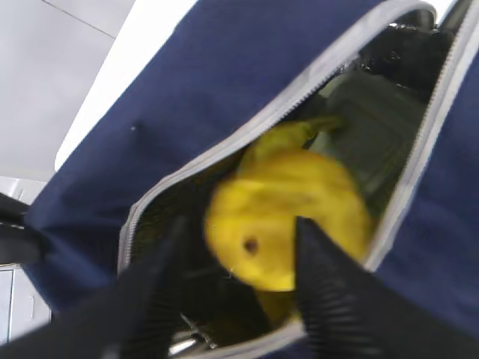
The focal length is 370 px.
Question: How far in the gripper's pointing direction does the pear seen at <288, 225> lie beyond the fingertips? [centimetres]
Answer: ~5 centimetres

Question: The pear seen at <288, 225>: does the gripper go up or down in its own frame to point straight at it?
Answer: down

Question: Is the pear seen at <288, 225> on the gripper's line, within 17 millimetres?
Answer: no

